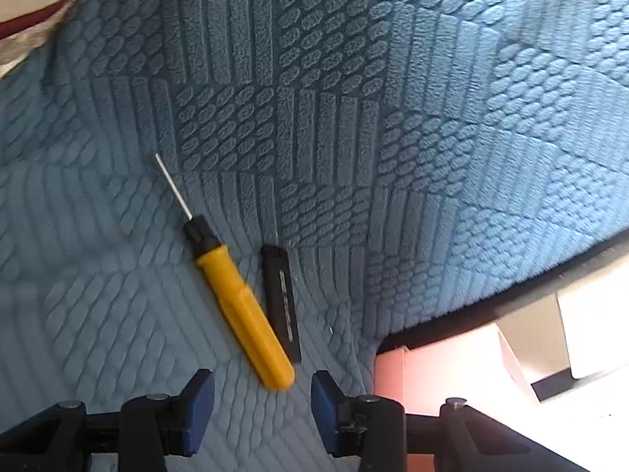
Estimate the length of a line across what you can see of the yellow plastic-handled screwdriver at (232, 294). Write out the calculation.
Real size ~ 16.1 cm
Edge pixels: (156, 153), (284, 389)
Size in the image = sqrt((284 - 156)**2 + (389 - 153)**2) = 268 px
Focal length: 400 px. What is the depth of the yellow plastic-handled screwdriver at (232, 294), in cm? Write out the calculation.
Distance from the camera = focal length * real size / size in the image = 400 * 16.1 / 268 = 24.0 cm
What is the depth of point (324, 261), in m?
0.298
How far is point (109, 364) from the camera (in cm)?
16.9
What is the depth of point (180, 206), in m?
0.232
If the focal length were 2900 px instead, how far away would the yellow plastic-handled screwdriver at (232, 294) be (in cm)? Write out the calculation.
Distance from the camera = focal length * real size / size in the image = 2900 * 16.1 / 268 = 174.2 cm
